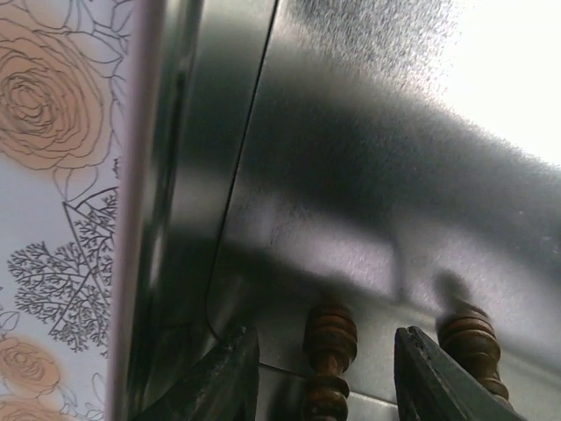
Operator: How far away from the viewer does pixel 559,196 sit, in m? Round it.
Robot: Around 0.09 m.
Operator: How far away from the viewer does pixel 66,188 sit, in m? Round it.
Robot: Around 0.11 m.
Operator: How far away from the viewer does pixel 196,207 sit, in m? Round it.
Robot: Around 0.11 m.
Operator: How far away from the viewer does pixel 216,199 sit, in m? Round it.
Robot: Around 0.11 m.
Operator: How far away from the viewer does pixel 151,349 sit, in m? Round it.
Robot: Around 0.14 m.
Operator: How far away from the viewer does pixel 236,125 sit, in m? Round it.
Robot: Around 0.10 m.
